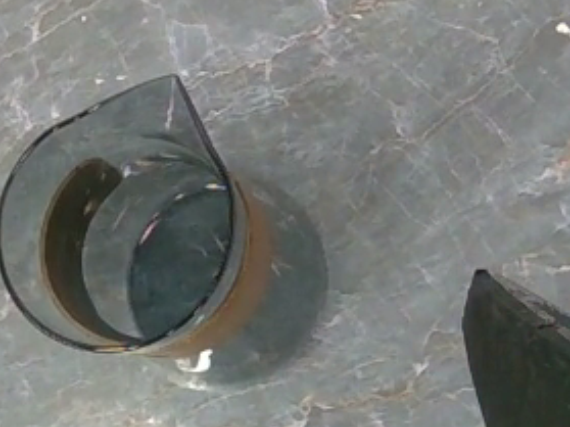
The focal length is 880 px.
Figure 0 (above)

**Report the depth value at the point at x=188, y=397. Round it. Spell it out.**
fourteen inches

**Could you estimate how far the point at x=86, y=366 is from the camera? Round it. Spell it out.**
fifteen inches

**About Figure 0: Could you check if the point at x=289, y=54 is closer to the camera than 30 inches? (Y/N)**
Y

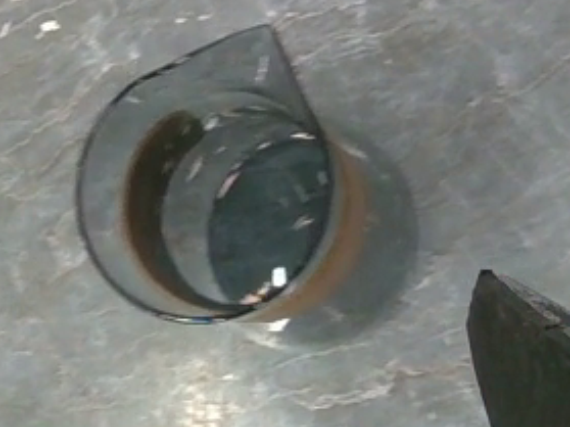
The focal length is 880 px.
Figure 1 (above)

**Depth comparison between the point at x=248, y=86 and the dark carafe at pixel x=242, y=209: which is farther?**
the dark carafe at pixel x=242, y=209

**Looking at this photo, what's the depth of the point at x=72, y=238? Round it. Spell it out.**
fifteen inches

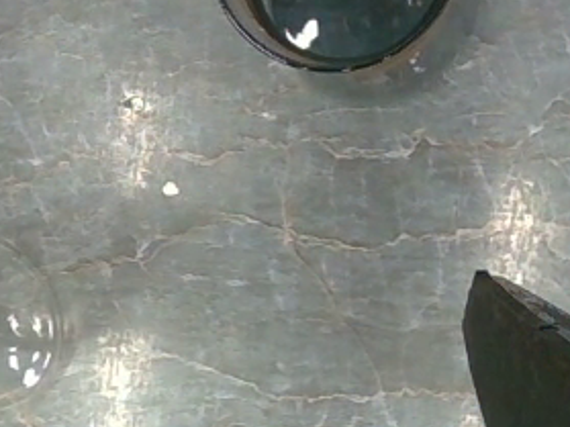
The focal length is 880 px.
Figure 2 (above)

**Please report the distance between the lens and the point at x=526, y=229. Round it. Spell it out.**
fifteen inches

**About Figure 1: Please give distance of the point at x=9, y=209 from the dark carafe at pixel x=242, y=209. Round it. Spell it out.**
four inches

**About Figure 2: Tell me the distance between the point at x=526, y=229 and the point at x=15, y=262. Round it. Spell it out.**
nine inches

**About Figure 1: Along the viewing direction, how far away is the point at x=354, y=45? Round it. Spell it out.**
fourteen inches

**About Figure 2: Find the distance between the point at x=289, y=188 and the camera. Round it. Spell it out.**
fifteen inches

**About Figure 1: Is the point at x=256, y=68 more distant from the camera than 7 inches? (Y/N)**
Y

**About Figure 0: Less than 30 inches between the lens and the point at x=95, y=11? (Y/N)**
Y

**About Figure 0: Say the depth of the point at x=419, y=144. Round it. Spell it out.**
fifteen inches

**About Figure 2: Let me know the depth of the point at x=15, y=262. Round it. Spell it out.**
sixteen inches

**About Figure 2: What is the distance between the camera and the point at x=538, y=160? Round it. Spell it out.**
fifteen inches

